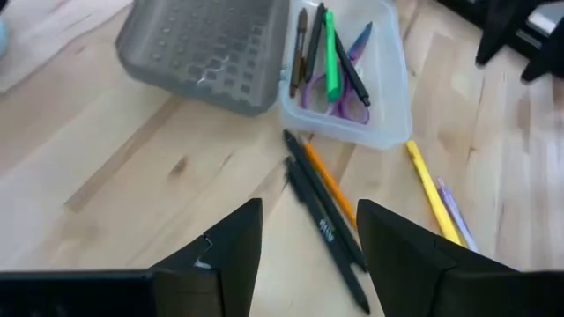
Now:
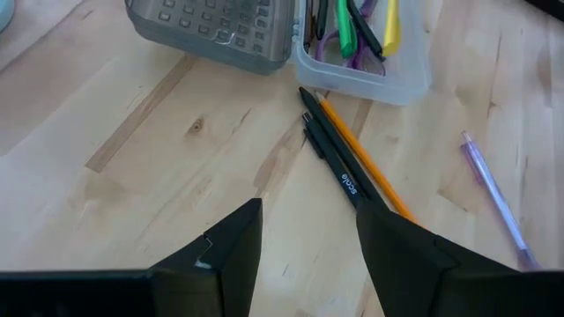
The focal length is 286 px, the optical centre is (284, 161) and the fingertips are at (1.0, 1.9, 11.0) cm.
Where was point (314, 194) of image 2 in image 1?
[292, 239]
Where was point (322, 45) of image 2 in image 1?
[310, 88]
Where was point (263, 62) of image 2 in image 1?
[248, 106]
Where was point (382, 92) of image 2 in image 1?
[364, 138]
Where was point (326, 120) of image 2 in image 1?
[308, 164]
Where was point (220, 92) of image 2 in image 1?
[205, 133]
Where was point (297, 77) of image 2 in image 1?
[282, 121]
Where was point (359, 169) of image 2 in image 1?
[337, 214]
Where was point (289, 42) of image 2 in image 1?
[276, 87]
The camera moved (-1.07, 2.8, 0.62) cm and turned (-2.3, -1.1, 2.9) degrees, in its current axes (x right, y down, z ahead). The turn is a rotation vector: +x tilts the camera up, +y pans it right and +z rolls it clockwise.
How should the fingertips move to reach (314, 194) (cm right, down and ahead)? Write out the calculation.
Same point in image 1: (292, 239)
Lens distortion: small
With the camera's turn undone = (292, 239) rotated by (2.3, 1.1, -2.9) degrees = (301, 226)
Disparity in y = 226 - 194 = 32 px
Pixels from centre = 226 - 161 = 65 px
Depth = (focal length * move down - pixels from centre * move ahead) / disparity = (286 * 2.8 - 65 * 0.62) / 32 = (800.8 - 40.3) / 32 = 760.5 / 32 = 23.8 cm
Right of the camera = (x - centre x) * depth / focal length = (314 - 284) * 23.8 / 286 = 2.5 cm
Down from the camera = (y - centre y) * depth / focal length = (194 - 161) * 23.8 / 286 = 2.7 cm
Offset = (right, down, depth) - fingertips = (2.5, 2.7, 23.8) - (1.0, 1.9, 11.0) = (1.5, 0.8, 12.8) cm
If I closed now, would that point be between the fingertips? no
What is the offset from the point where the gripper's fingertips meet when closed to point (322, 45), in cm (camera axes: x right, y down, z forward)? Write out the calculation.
Same point in image 1: (310, 88)
Lens distortion: small
With the camera's turn undone = (310, 88) rotated by (2.3, 1.1, -2.9) degrees = (312, 74)
Disparity in y = 74 - 45 = 29 px
Pixels from centre = 74 - 161 = -87 px
Depth = (focal length * move down - pixels from centre * move ahead) / disparity = (286 * 2.8 - (-87) * 0.62) / 29 = (800.8 - (-53.94)) / 29 = 854.74 / 29 = 29.5 cm
Right of the camera = (x - centre x) * depth / focal length = (322 - 284) * 29.5 / 286 = 3.9 cm
Down from the camera = (y - centre y) * depth / focal length = (45 - 161) * 29.5 / 286 = -12.0 cm
Offset = (right, down, depth) - fingertips = (3.9, -12.0, 29.5) - (1.0, 1.9, 11.0) = (2.9, -13.9, 18.5) cm
If I closed now, would that point be between the fingertips? no
